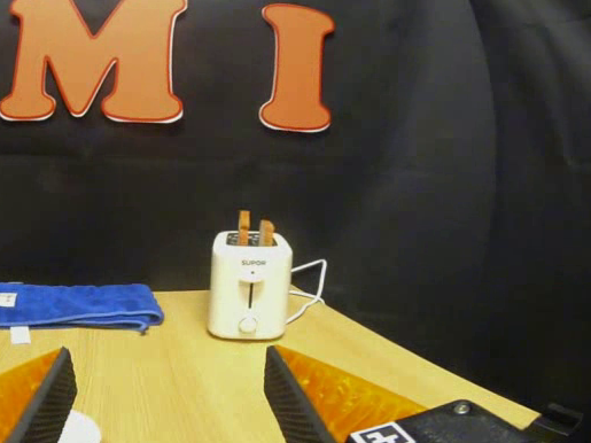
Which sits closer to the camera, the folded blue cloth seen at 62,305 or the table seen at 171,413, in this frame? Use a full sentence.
Looking at the folded blue cloth seen at 62,305 and the table seen at 171,413, what sits nearer the lens is the table.

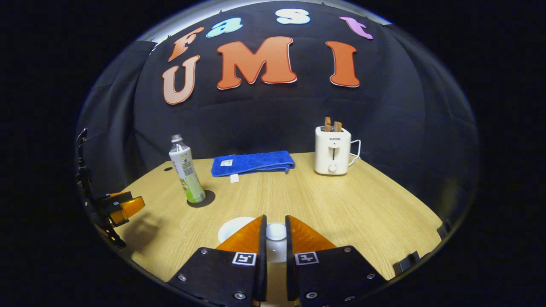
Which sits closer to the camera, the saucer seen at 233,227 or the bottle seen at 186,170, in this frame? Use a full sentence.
Looking at the saucer seen at 233,227 and the bottle seen at 186,170, what sits nearer the lens is the saucer.

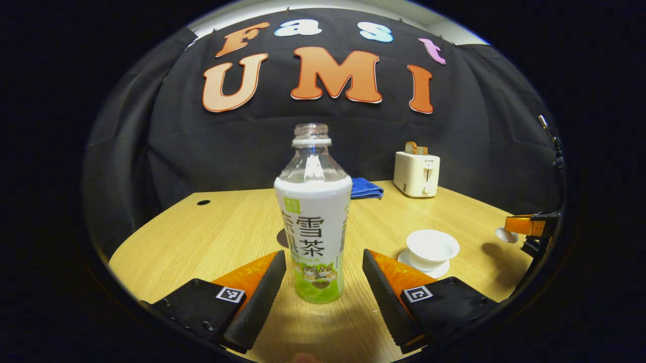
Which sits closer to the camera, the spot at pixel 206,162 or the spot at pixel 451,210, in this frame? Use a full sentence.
Looking at the spot at pixel 206,162 and the spot at pixel 451,210, what sits nearer the lens is the spot at pixel 451,210.

